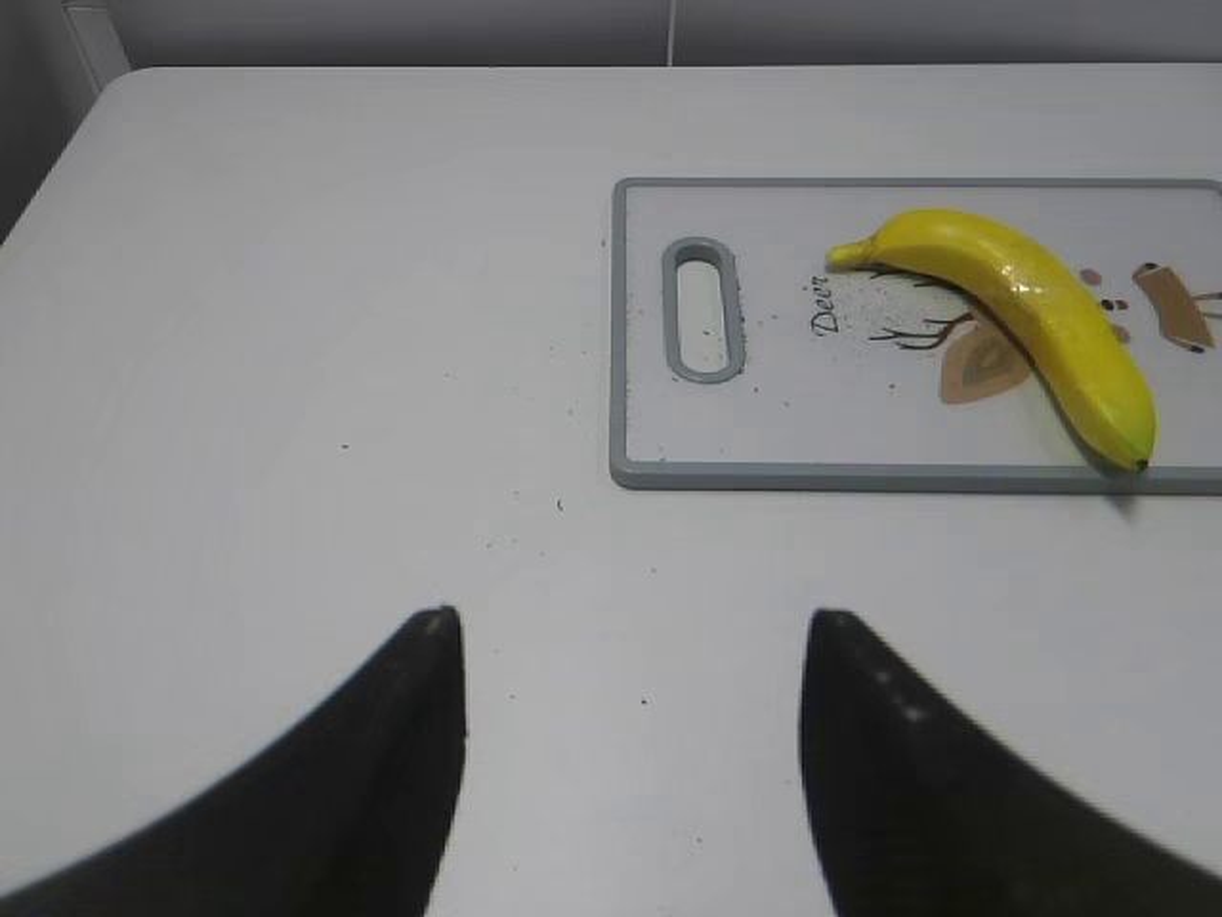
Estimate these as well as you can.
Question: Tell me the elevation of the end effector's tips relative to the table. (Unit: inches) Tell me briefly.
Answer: I'd estimate 9.0 inches.

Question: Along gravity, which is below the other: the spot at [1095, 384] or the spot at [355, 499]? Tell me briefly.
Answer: It's the spot at [355, 499].

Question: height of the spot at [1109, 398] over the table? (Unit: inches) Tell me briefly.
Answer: It's 1.4 inches up.

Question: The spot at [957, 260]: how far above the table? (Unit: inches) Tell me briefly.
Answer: It's 1.2 inches up.

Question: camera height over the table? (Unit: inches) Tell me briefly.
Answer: It's 13.5 inches up.

